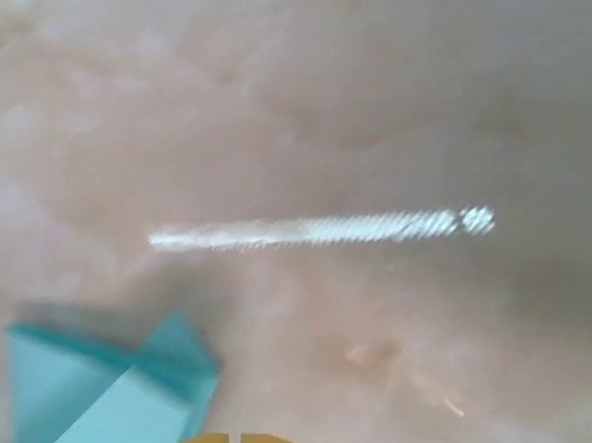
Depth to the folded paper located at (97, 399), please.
Roughly 15.7 cm.
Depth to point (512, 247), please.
Roughly 11.4 cm.
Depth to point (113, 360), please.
Roughly 15.3 cm.
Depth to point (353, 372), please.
Roughly 12.9 cm.
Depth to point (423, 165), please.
Roughly 11.8 cm.
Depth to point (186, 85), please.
Roughly 13.5 cm.
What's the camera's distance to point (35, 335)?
It's 16.3 cm away.
